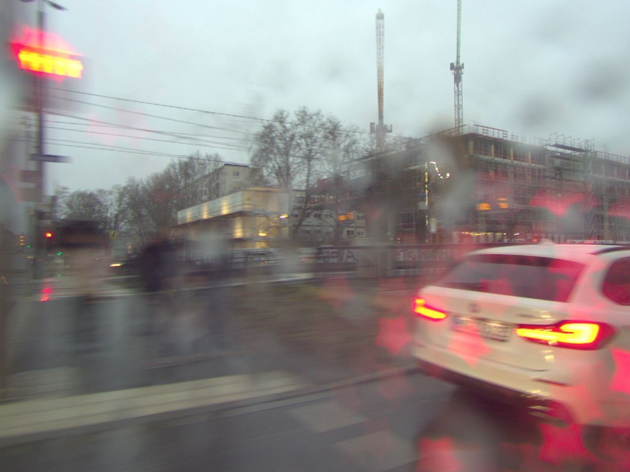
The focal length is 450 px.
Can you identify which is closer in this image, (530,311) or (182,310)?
(530,311)

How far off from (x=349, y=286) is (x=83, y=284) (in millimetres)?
8048

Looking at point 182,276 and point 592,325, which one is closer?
point 592,325

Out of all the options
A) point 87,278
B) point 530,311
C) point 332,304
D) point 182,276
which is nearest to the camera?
point 530,311

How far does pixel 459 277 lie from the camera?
330 centimetres

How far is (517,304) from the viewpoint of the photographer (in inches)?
113

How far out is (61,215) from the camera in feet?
19.4

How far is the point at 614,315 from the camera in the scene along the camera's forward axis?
3.21m

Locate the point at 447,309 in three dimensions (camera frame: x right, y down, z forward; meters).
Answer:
(0.83, 0.45, 2.89)

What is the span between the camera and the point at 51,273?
19.2ft

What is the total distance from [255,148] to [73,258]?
294 inches

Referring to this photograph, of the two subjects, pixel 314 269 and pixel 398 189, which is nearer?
pixel 314 269

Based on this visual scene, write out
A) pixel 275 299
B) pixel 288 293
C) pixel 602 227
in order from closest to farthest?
pixel 275 299
pixel 288 293
pixel 602 227

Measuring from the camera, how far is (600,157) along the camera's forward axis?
2379 cm

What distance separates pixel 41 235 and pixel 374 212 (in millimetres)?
58245

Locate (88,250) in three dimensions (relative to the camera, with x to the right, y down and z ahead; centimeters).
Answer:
(-307, 19, 601)

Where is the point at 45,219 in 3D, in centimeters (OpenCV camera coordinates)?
(-353, -20, 579)

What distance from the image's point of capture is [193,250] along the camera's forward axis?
18.4 feet

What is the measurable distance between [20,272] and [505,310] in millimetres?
49125

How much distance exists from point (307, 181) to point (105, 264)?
214ft

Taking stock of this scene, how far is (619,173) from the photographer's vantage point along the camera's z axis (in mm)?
23375

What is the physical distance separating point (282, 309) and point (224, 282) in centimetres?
402

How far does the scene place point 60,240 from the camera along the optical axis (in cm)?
597
